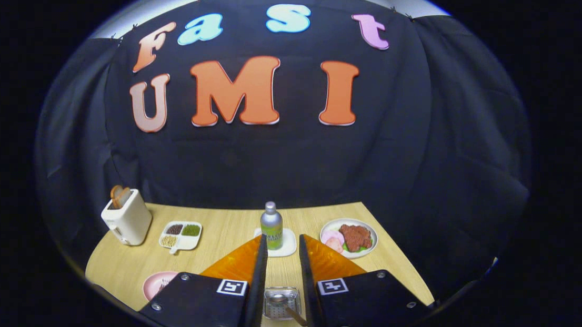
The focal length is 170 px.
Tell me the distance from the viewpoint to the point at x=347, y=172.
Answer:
74.0 cm
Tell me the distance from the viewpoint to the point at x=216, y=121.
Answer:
61.0 cm
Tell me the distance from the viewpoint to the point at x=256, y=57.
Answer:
51.2 cm
